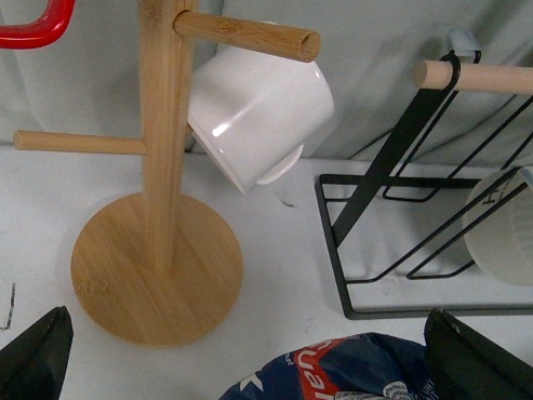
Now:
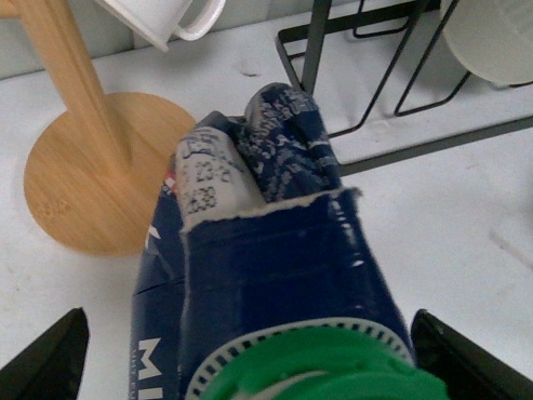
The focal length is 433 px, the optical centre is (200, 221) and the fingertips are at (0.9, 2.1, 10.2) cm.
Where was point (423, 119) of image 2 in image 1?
[429, 285]
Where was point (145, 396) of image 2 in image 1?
out of view
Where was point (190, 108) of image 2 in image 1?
[233, 224]
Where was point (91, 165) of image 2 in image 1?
[136, 255]
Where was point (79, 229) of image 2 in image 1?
[114, 313]
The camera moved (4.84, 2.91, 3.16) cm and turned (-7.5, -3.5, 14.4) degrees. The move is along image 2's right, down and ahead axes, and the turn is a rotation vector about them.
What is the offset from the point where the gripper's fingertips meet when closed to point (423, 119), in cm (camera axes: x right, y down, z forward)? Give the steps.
Same point in image 1: (429, 285)
Lens distortion: small
With the camera's turn undone = (429, 285) rotated by (7.5, 3.5, -14.4) degrees = (465, 166)
Parallax in y = 166 - 119 = 47 px
Pixels from centre = 166 - 221 = -55 px
Depth = (focal length * move down - pixels from centre * move ahead) / parallax = (433 * 2.91 - (-55) * 3.16) / 47 = (1260.03 - (-173.8)) / 47 = 1433.83 / 47 = 30.5 cm
Right of the camera = (x - centre x) * depth / focal length = (423 - 200) * 30.5 / 433 = 15.7 cm
Down from the camera = (y - centre y) * depth / focal length = (119 - 221) * 30.5 / 433 = -7.2 cm
Offset = (right, down, depth) - fingertips = (15.7, -7.2, 30.5) - (0.9, 2.1, 10.2) = (14.8, -9.3, 20.3) cm
Between the fingers? no
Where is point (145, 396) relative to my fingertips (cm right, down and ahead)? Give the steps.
Same point in image 1: out of view, so can't triangulate
Depth by eye ~ 12.5 cm
Right of the camera = (x - centre x) * depth / focal length = (145 - 200) * 12.5 / 433 = -1.6 cm
Down from the camera = (y - centre y) * depth / focal length = (396 - 221) * 12.5 / 433 = 5.1 cm
Offset = (right, down, depth) - fingertips = (-1.6, 5.1, 12.5) - (0.9, 2.1, 10.2) = (-2.5, 3.0, 2.3) cm
Between the fingers? no
